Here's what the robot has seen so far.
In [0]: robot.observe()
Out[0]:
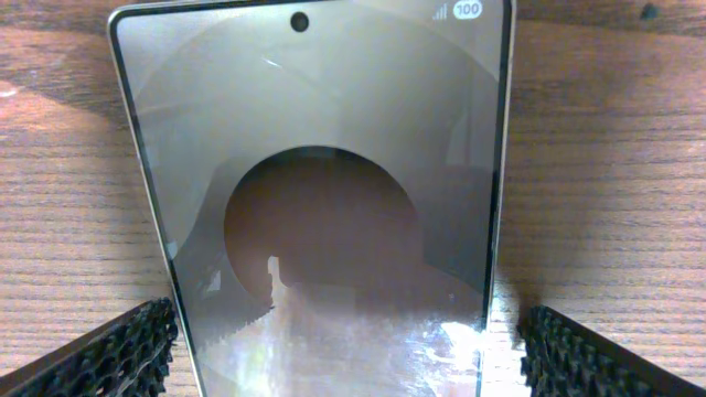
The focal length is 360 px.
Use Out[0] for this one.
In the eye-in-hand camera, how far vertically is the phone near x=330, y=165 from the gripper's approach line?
Up: 1.8 inches.

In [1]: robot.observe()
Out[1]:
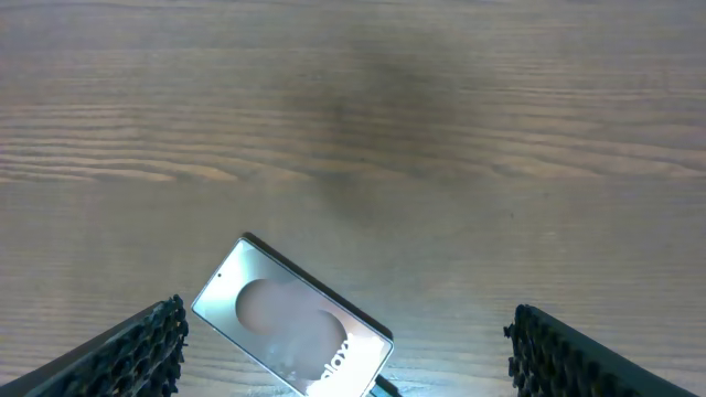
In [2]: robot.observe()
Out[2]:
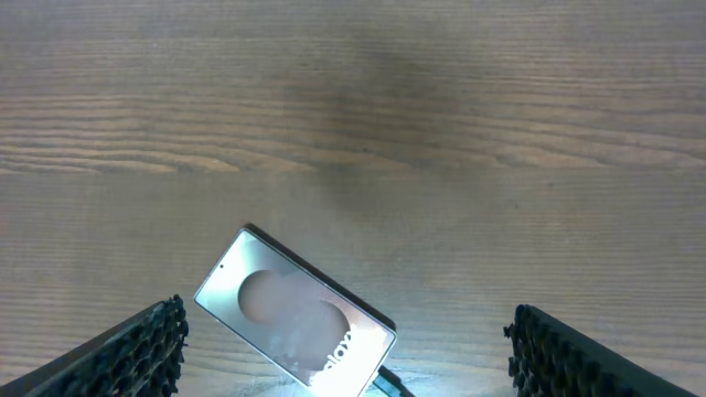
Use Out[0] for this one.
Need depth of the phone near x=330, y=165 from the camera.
~3.0 inches.

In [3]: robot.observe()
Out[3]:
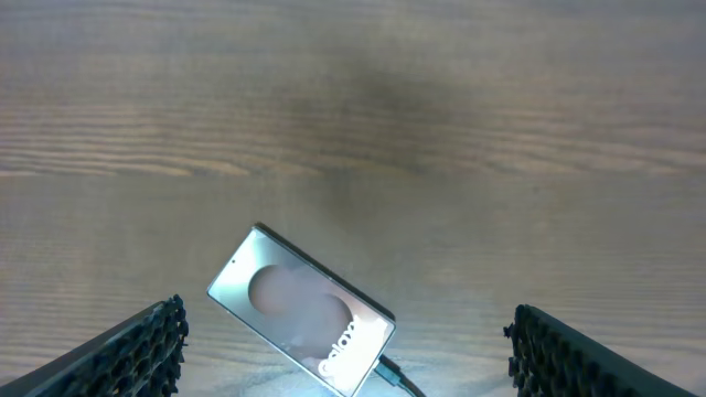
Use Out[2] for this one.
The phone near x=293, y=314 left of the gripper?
Yes.

